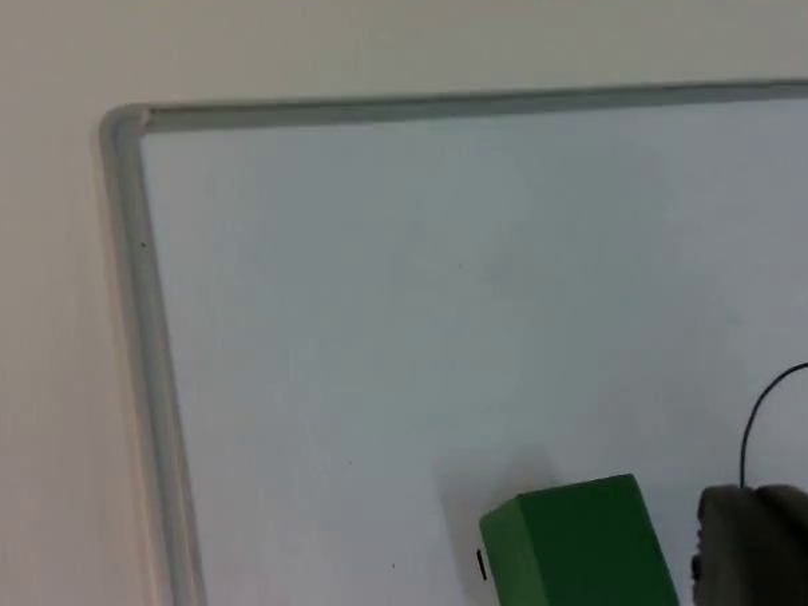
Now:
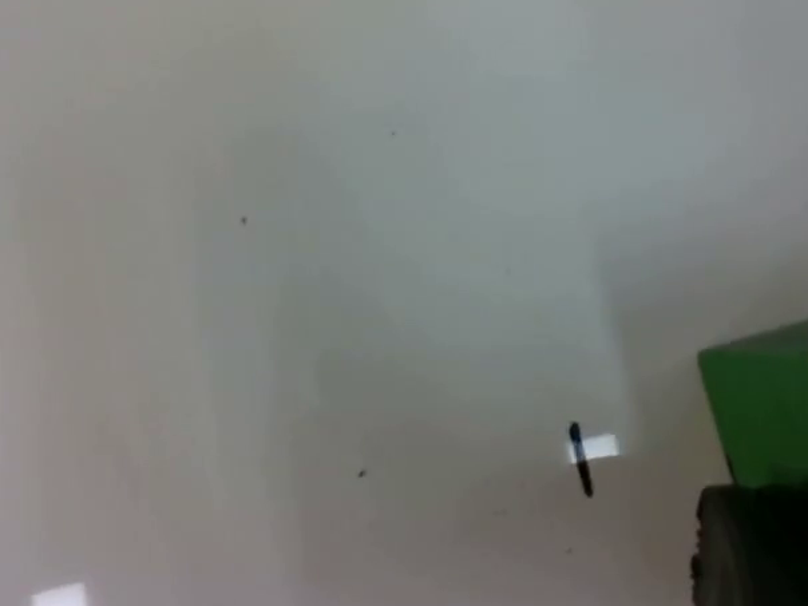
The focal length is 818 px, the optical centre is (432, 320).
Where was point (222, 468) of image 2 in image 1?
[322, 564]
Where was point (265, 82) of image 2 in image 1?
[346, 411]
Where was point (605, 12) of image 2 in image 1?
[478, 390]
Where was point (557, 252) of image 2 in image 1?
[459, 482]
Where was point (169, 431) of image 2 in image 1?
[302, 547]
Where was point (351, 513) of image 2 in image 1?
[374, 586]
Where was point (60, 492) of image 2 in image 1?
[258, 570]
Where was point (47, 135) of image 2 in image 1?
[263, 428]
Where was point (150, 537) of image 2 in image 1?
[292, 591]
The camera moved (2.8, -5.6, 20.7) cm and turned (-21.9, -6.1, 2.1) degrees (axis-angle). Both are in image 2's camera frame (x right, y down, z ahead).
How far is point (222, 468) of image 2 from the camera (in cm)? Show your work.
In image 1: (322, 564)
Lens distortion: small
Corrected for the turn = (322, 564) rotated by (21.9, 6.1, -2.1) degrees = (416, 245)
Parallax in y = 245 − 468 = -223 px
Pixels from centre = 245 − 320 = -75 px
Depth = (focal length × move down − pixels from centre × move ahead) ÷ parallax = (818 × (-5.6) − (-75) × 20.7) ÷ (-223) = (-4580.8 − (-1552.5)) ÷ (-223) = -3028.3 ÷ (-223) = 13.6 cm
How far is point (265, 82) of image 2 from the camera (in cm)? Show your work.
In image 1: (346, 411)
Lens distortion: small
Corrected for the turn = (346, 411) rotated by (21.9, 6.1, -2.1) degrees = (431, 94)
Parallax in x = 431 − 265 = 166 px
Pixels from centre = 431 − 432 = -1 px
Depth = (focal length × move right − pixels from centre × move ahead) ÷ parallax = (818 × 2.8 − (-1) × 20.7) ÷ 166 = (2290.4 − (-20.7)) ÷ 166 = 2311.1 ÷ 166 = 13.9 cm
